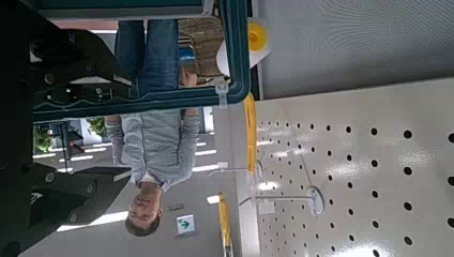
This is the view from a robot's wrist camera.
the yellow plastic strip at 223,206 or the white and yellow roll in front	white and yellow roll
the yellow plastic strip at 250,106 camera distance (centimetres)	26
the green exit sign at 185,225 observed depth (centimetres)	312
